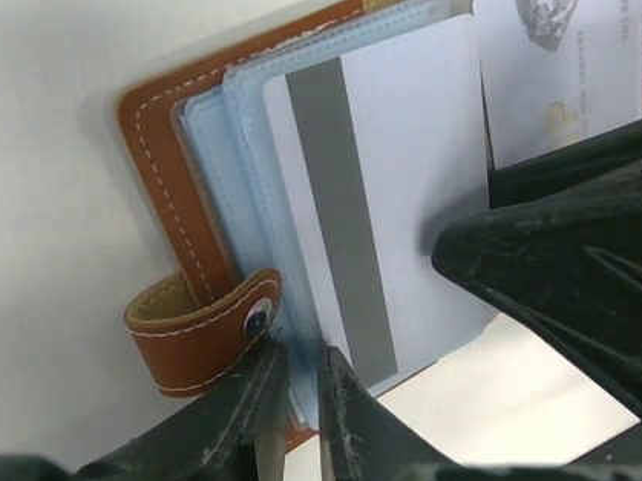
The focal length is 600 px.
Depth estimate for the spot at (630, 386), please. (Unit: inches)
~5.0 in

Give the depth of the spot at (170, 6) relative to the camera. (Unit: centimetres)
~12.0 cm

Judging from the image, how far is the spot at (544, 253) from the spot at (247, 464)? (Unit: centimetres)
~7.9 cm

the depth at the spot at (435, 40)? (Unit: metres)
~0.145 m

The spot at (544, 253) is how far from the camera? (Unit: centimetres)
~13.3 cm

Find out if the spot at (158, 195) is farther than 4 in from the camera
yep

